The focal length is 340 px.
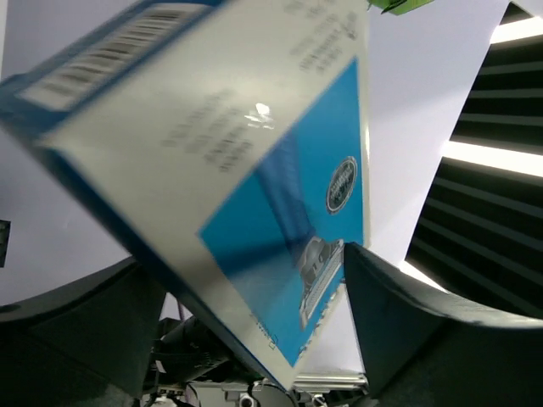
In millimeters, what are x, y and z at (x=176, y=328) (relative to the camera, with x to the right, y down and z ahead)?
(-95, 125, 342)

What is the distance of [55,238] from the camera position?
0.66m

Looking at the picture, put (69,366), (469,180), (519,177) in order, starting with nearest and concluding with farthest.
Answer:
(69,366) < (519,177) < (469,180)

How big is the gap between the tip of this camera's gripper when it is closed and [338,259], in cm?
6.6

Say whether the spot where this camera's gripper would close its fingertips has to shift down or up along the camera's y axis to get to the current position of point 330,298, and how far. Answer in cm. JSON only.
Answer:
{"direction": "down", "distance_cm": 3.7}

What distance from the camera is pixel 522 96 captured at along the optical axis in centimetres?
170.6

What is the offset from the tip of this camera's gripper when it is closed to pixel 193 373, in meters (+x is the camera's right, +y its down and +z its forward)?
(-0.070, 0.147, 0.178)

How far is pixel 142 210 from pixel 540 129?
6.956ft

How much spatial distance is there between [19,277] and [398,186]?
880 millimetres

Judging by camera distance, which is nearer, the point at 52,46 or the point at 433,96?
the point at 52,46

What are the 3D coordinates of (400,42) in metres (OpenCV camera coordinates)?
(0.295, -0.373, 0.749)

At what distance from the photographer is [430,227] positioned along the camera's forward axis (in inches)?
92.27

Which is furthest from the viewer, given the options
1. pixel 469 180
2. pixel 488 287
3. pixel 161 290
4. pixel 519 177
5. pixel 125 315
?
pixel 469 180

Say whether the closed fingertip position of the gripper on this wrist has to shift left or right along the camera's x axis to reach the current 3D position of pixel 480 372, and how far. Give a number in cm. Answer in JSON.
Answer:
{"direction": "right", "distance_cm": 4.0}

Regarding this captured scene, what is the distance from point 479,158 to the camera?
1.86m

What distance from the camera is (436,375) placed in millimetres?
65

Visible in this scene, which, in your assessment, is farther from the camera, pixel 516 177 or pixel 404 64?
pixel 516 177

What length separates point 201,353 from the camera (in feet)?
1.02

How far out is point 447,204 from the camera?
2177 mm

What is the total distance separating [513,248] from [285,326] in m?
2.02

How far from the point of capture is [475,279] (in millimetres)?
1951

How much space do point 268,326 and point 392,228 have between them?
805 millimetres

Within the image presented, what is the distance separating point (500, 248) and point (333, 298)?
202.0 centimetres

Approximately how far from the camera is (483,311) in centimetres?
7.4

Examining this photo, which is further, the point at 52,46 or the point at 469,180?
the point at 469,180

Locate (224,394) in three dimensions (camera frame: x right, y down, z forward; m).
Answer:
(-0.111, 0.458, 0.809)

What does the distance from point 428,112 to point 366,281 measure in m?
0.84
